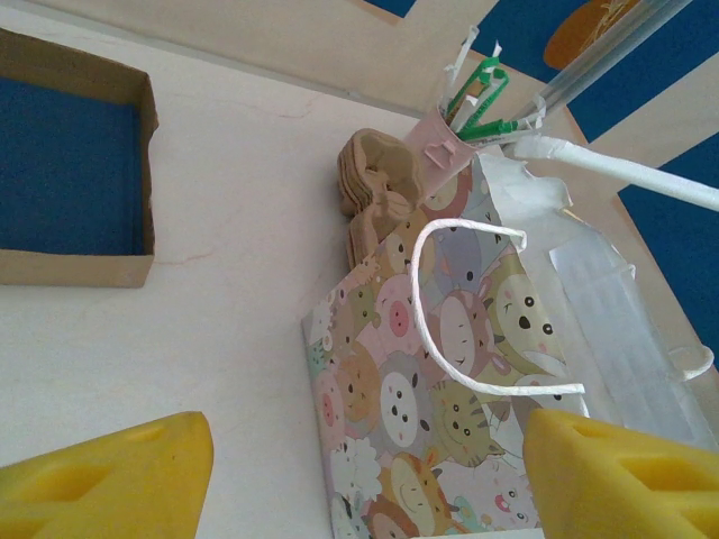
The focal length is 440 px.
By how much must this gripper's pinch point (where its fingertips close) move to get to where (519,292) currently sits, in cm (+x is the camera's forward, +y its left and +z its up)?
(14.0, -8.3, 2.2)

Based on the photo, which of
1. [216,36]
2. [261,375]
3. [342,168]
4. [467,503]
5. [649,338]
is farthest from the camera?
[216,36]

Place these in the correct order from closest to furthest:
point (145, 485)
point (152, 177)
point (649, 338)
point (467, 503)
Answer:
point (145, 485) < point (467, 503) < point (649, 338) < point (152, 177)

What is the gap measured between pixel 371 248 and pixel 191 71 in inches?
12.62

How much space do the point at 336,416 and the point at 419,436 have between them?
109mm

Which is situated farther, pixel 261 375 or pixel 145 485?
pixel 261 375

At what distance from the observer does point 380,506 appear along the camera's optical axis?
322mm

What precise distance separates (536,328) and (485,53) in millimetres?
660

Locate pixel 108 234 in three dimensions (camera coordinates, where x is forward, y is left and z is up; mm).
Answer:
(385, 221, 31)

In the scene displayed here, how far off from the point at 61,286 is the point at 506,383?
343mm

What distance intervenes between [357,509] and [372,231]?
263mm

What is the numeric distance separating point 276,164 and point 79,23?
0.27 metres

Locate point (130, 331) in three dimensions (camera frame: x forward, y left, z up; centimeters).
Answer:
(36.6, 19.1, -5.2)

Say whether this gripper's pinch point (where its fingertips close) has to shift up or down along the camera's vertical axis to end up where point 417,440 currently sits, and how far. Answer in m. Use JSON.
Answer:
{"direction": "down", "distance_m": 0.079}

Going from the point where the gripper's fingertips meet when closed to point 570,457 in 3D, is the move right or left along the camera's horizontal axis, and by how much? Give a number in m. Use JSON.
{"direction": "right", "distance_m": 0.034}

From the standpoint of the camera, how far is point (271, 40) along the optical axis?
61.0cm

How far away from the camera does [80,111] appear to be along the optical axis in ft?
1.39

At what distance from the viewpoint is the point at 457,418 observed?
0.865ft

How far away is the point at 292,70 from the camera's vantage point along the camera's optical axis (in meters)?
0.66

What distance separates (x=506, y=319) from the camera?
23.9cm

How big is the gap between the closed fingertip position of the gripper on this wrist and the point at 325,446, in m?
0.33

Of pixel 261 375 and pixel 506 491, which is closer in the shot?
pixel 506 491

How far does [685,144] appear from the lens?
71.1 centimetres

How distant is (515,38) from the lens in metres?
0.73

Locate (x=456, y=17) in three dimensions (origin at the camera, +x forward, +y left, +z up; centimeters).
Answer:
(65.7, -14.5, 37.7)

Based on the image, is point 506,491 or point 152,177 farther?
point 152,177

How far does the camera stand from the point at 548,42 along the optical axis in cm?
75.4
